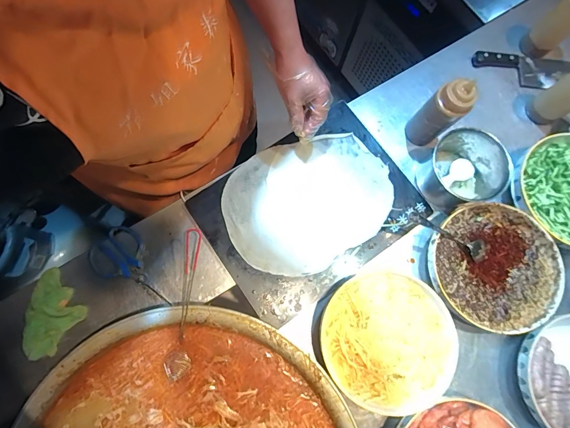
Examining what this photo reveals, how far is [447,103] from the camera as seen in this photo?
1.974ft

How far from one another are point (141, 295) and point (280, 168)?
1.199 feet

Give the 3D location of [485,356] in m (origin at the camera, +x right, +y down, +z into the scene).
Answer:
(0.375, 0.268, 0.670)

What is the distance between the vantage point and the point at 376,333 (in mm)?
615

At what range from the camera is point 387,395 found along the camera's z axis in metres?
0.581

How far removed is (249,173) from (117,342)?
0.384 metres

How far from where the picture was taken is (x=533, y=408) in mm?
588

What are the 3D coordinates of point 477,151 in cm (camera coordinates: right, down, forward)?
(38.1, -12.6, 69.3)

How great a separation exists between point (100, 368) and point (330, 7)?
1380 mm

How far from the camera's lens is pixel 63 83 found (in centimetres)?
23.9

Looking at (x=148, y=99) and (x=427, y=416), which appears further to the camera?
(x=427, y=416)

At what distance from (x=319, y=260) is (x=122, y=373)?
15.66 inches

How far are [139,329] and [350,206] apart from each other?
0.451m

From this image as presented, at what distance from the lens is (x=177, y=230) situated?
0.654m

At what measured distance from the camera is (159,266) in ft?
2.087

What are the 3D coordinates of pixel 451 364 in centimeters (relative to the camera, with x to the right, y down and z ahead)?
(27.7, 25.2, 59.2)

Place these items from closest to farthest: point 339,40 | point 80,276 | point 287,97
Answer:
1. point 287,97
2. point 80,276
3. point 339,40

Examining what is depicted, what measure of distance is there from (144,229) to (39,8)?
1.606 ft

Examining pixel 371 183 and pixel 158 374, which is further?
pixel 371 183

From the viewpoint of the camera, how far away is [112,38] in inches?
9.84

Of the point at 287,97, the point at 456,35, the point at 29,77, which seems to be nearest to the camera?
the point at 29,77

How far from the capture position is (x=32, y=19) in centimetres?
19.5
